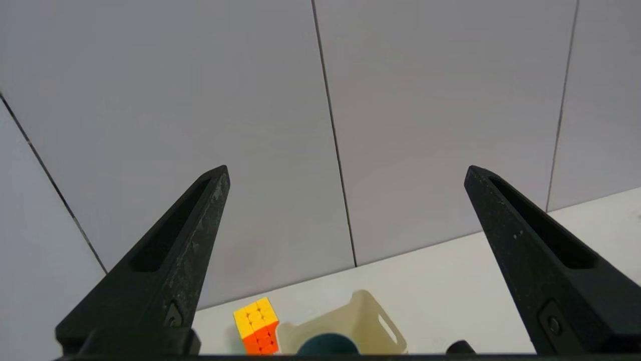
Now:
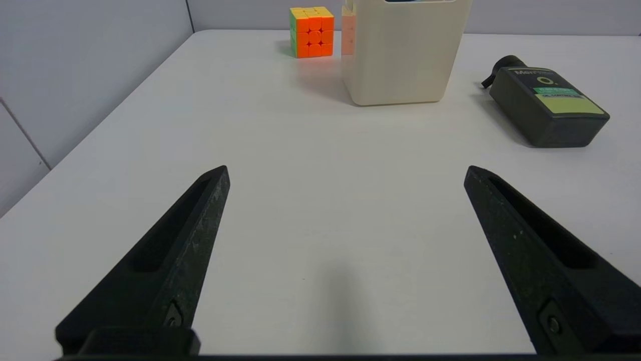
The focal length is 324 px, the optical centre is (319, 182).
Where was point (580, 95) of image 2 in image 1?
out of view
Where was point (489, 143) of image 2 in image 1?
out of view
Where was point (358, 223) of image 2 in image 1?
out of view
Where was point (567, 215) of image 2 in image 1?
out of view
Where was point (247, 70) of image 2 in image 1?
out of view
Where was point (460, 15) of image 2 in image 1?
out of view
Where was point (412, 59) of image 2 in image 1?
out of view
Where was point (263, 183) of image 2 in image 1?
out of view
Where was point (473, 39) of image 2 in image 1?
[413, 262]
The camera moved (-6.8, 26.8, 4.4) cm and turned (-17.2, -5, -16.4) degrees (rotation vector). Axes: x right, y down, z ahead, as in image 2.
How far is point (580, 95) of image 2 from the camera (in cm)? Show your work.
Same point in image 1: out of view, so can't triangulate
Estimated depth ~ 31.1 cm
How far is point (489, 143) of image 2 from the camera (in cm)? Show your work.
Same point in image 1: out of view, so can't triangulate
Estimated depth ~ 31.6 cm
